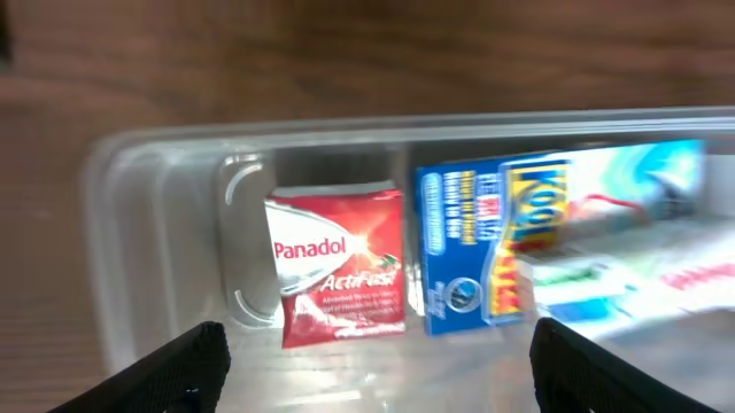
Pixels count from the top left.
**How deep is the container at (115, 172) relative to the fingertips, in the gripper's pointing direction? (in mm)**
approximately 130 mm

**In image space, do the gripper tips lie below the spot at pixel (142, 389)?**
no

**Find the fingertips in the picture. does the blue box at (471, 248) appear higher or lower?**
higher

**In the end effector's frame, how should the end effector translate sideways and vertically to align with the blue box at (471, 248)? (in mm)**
58 mm to the right and 42 mm down

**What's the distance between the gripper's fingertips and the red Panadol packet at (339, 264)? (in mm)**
approximately 102 mm

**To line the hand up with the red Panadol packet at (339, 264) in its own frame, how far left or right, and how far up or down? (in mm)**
16 mm to the left and 41 mm down

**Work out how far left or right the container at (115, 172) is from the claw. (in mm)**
147 mm to the left

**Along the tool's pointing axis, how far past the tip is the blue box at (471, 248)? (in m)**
approximately 0.109 m

